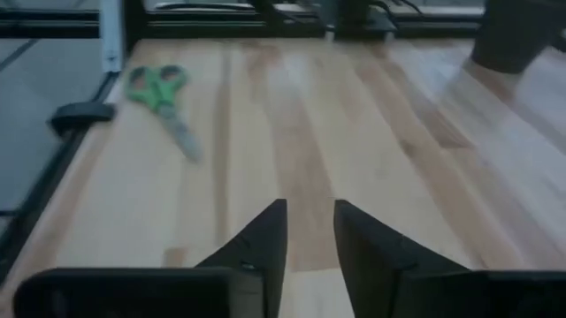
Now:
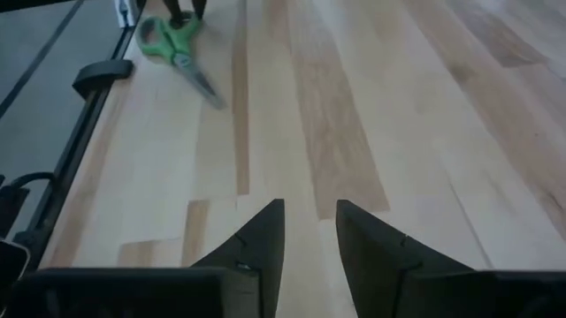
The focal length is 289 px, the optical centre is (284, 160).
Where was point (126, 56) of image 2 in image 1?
[108, 100]
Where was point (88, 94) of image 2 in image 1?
[64, 131]
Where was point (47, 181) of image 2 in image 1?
[8, 218]
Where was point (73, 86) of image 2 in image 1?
[50, 122]
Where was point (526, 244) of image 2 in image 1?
hidden
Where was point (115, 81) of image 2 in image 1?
[95, 123]
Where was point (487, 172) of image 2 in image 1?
[433, 235]
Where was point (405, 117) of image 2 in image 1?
[366, 183]
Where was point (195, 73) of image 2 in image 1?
[177, 126]
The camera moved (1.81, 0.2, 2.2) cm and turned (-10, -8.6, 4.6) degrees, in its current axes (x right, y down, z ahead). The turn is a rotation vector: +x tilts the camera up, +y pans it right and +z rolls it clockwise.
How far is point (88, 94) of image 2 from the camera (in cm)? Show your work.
Match in image 1: (64, 131)
Lens distortion: small
Without the rotation = (64, 131) rotated by (10, 8.6, -4.6) degrees = (118, 99)
Parallax in x = 118 - 88 = 30 px
Pixels from centre = 118 - 284 = -166 px
Depth = (focal length * move right - pixels from centre * move ahead) / parallax = (289 * 1.81 - (-166) * 2.2) / 30 = (523.09 - (-365.2)) / 30 = 888.29 / 30 = 29.6 cm
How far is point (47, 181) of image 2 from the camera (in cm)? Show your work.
Match in image 1: (8, 218)
Lens distortion: small
Without the rotation = (8, 218) rotated by (10, 8.6, -4.6) degrees = (89, 180)
Parallax in x = 89 - 47 = 42 px
Pixels from centre = 89 - 284 = -195 px
Depth = (focal length * move right - pixels from centre * move ahead) / parallax = (289 * 1.81 - (-195) * 2.2) / 42 = (523.09 - (-429)) / 42 = 952.09 / 42 = 22.7 cm
